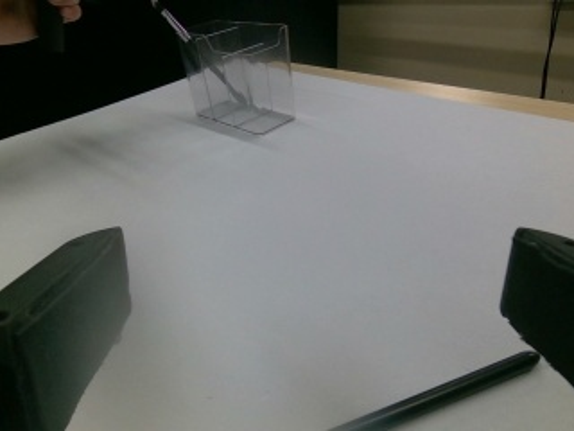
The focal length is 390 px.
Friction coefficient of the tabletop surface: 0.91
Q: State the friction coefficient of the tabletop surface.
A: It is 0.91.
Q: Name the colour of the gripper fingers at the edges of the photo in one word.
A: Black
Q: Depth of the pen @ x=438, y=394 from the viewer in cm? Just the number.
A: 17.0
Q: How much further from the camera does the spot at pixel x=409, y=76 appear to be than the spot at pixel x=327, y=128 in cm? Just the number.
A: 119.7
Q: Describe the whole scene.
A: A white tabletop is seen from between two dark gripper fingers. A clear plastic holder with a pen-like object in it stands towards the back, and a dark pen-like stick lies in the foreground. Part of a person's hand is visible at the top left.
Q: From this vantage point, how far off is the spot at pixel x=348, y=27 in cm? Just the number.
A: 168.5
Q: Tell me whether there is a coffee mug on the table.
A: No, there is no coffee mug on the table.
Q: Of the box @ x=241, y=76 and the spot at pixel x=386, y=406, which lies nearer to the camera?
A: spot at pixel x=386, y=406
